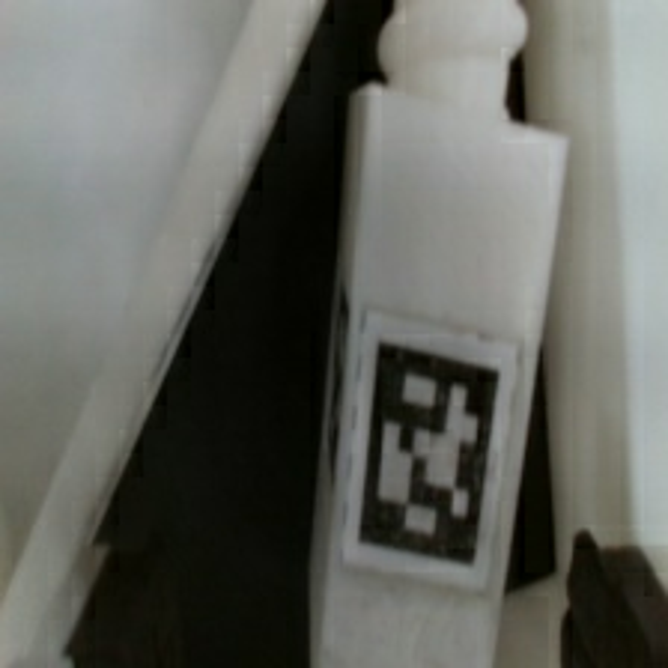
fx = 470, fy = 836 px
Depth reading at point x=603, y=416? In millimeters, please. 81
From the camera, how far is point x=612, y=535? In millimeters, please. 81
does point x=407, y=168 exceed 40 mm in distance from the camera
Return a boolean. True
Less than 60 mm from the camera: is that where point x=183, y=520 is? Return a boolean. False
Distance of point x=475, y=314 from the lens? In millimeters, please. 74
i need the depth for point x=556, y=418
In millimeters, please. 101
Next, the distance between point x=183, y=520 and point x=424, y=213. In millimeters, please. 66
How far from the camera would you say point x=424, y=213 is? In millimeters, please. 72
